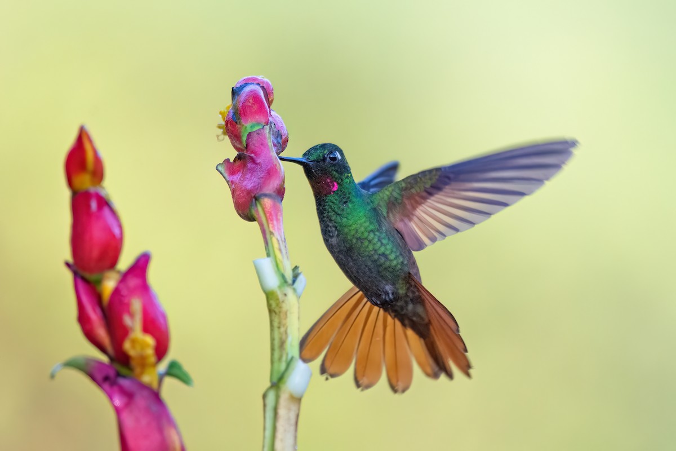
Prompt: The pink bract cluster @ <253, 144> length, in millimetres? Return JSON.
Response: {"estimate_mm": 31}

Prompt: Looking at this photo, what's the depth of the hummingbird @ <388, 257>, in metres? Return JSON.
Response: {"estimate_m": 0.314}

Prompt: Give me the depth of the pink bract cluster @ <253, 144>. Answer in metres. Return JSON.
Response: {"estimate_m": 0.229}

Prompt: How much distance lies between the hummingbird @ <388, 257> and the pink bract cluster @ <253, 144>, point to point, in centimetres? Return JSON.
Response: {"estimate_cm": 9.5}

